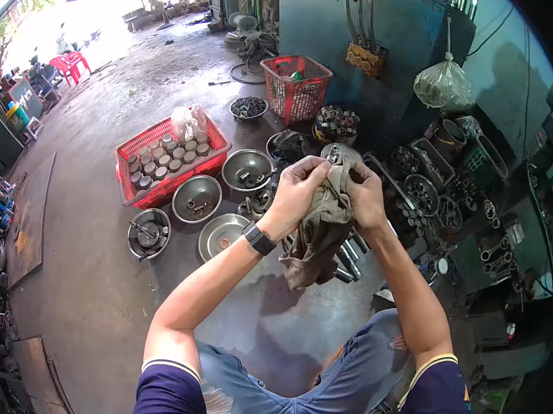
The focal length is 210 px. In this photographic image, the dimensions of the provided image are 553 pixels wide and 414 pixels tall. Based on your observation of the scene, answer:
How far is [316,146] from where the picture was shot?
81.4cm

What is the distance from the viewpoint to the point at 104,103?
3.851ft

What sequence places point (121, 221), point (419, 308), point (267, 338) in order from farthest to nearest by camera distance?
point (121, 221) → point (267, 338) → point (419, 308)

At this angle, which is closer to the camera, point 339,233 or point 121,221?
point 339,233

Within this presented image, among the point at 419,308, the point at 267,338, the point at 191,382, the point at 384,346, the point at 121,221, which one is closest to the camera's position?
the point at 191,382

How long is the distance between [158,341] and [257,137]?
35.90 inches

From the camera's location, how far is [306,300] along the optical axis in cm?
63.6

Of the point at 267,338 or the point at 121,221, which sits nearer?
the point at 267,338

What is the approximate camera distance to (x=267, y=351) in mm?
574

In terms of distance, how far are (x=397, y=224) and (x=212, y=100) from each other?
1146 mm

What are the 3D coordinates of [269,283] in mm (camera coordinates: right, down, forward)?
(-20, 248, 659)

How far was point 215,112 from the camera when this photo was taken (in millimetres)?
1021

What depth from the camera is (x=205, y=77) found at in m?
1.219

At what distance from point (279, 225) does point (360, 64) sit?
726mm

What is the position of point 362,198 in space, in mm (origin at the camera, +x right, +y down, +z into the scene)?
(120, -11, 280)

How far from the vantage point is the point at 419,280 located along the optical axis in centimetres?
24.7

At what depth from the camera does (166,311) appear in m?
0.252

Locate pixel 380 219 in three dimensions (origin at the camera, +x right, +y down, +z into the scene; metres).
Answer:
(0.148, 0.017, 0.275)

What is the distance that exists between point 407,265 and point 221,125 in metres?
0.995

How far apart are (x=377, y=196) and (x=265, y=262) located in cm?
49.5

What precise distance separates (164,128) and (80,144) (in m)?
0.886

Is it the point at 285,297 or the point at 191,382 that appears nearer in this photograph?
the point at 191,382

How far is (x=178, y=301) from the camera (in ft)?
0.849
